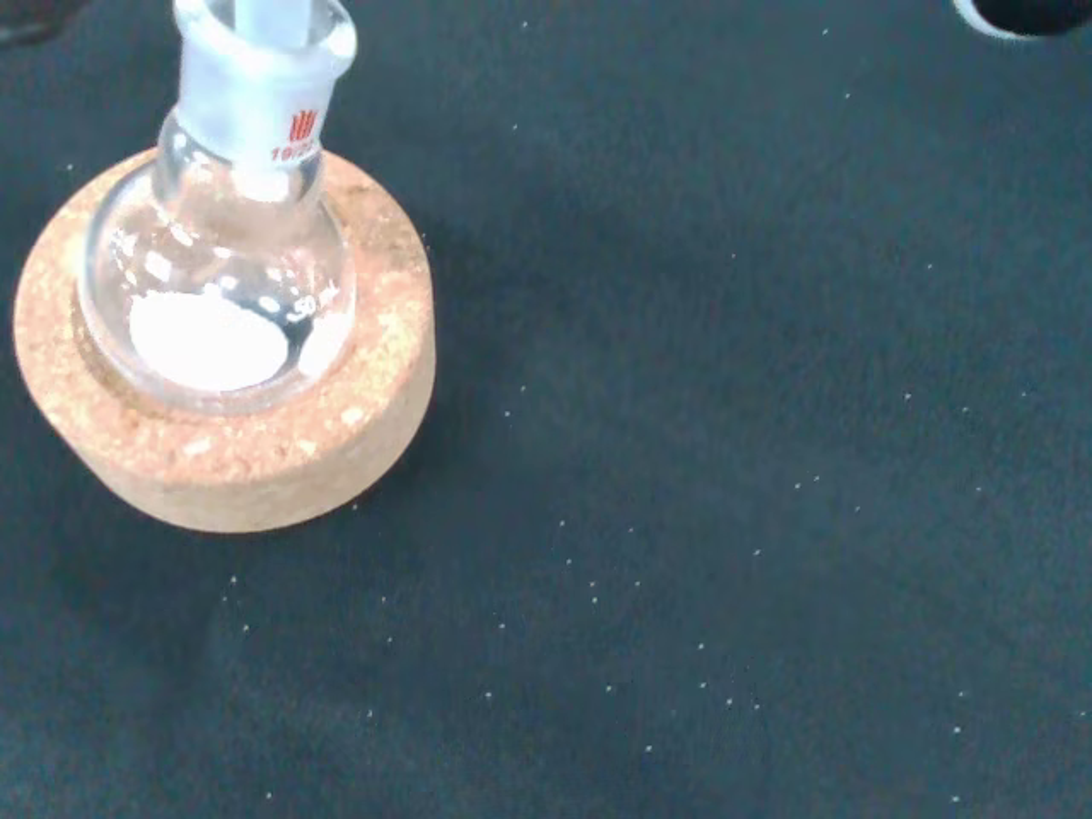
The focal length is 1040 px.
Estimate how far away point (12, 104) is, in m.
0.250
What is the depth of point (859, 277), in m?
0.249
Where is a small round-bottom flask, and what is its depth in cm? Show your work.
Location: (217, 282)
Endpoints: (101, 207), (325, 207)
Size in the image = 325 - 101 = 224 px
True size ≈ 3.8 cm
Distance = focal length · true size / size in the image = 1040 · 3.8 / 224 = 17.6 cm
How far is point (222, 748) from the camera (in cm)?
19.4
